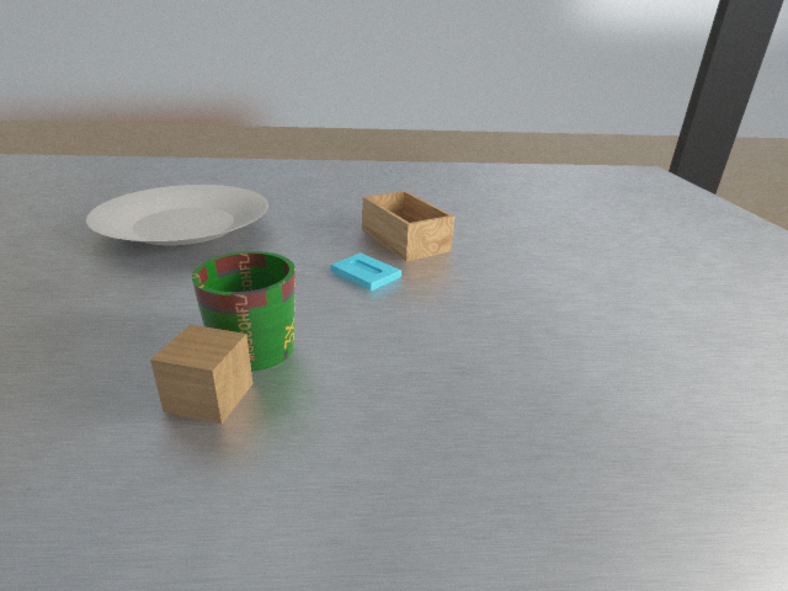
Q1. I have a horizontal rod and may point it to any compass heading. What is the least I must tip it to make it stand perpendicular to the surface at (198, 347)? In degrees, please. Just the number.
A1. 90

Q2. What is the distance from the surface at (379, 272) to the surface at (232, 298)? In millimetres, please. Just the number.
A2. 210

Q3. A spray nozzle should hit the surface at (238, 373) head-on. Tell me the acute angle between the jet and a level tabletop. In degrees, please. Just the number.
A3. 0

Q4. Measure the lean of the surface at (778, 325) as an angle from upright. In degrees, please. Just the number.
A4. 90

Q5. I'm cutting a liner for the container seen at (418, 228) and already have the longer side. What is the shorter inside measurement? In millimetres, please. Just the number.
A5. 55

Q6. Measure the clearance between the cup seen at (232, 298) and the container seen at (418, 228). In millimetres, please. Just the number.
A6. 182

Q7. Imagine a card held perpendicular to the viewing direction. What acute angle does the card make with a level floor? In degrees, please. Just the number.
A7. 61

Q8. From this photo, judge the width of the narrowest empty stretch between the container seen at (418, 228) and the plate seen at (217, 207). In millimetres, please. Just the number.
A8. 121

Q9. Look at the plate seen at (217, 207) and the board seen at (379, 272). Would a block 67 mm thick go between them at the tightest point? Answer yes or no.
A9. Yes

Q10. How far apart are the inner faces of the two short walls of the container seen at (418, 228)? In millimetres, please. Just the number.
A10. 100

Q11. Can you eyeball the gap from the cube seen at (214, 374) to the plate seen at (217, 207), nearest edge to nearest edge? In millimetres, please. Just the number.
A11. 218

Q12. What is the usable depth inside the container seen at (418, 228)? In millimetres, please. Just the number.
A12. 40

